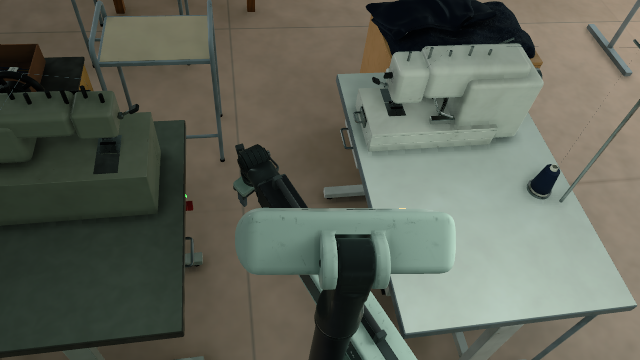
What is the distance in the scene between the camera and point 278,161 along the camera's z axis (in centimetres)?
275.4

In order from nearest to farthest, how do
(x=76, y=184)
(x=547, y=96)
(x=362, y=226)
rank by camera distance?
(x=362, y=226) → (x=76, y=184) → (x=547, y=96)

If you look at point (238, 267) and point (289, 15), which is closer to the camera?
point (238, 267)

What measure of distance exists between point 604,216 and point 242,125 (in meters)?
2.057

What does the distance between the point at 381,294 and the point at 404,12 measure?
1283mm

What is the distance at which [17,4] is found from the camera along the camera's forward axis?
3.399 meters

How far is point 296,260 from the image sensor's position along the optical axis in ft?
1.777

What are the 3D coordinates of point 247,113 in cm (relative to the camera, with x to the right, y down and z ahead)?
(-42.7, -39.1, 295.8)

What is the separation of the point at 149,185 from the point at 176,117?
1.518 m

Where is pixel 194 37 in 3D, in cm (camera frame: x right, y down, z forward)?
(-56.8, -64.5, 227.5)

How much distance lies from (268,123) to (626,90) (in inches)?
95.97

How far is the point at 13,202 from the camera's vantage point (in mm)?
1420

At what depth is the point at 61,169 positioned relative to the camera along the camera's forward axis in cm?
140.9

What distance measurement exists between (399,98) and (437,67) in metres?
0.160

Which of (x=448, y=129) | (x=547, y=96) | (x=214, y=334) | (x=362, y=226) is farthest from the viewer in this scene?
(x=547, y=96)

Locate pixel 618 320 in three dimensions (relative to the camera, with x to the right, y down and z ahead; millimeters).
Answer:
(1392, 655, 2344)

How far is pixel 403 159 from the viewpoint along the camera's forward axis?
179.8 centimetres

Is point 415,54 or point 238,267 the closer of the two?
point 415,54

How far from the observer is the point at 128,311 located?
1.370m

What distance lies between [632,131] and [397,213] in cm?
322.2

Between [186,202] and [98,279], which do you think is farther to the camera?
[186,202]

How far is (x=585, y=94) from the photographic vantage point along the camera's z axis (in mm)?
3339

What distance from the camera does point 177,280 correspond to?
143.8 cm
